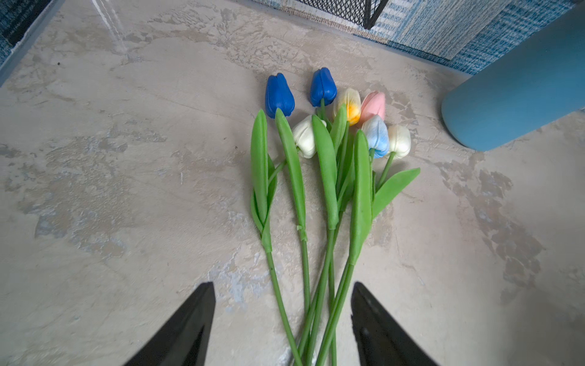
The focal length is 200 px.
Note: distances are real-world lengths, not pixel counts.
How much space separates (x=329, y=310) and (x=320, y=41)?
1.120 feet

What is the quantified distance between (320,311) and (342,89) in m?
0.26

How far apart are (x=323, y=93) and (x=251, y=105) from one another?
8.9cm

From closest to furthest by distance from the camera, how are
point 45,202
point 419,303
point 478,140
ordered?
point 45,202 → point 419,303 → point 478,140

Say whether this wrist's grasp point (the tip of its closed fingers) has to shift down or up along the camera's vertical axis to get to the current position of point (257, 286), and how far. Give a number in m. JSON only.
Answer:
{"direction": "down", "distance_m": 0.045}

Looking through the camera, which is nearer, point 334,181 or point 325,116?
point 334,181

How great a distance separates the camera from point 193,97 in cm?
24.1

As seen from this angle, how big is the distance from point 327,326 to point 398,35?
43.6cm

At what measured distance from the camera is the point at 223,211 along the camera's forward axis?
20.7 centimetres

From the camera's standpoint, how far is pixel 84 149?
0.652ft

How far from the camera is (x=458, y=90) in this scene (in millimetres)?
292

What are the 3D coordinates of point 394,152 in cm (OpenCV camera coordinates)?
(14.0, -2.8, 25.2)

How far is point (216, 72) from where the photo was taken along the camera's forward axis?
0.26m

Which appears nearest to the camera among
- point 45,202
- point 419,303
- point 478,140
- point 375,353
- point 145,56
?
point 375,353

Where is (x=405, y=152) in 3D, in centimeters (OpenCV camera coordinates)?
(15.3, -2.7, 24.9)

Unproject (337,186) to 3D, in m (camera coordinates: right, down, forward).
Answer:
(0.059, 0.010, 0.217)

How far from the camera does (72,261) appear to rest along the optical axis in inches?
6.66

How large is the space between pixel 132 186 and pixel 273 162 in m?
0.14

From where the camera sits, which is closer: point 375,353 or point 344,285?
point 375,353

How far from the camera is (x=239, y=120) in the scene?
0.798ft

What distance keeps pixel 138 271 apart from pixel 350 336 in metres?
0.20

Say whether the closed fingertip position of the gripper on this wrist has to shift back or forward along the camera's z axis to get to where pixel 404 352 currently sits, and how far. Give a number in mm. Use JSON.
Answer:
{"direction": "back", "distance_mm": 37}

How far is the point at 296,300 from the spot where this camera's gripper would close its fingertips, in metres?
0.12

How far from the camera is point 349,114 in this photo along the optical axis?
239mm

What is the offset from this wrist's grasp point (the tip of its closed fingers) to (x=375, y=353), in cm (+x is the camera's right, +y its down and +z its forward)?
(3.5, 0.8, -2.2)

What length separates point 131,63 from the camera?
239 millimetres

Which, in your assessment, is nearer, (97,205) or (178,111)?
(97,205)
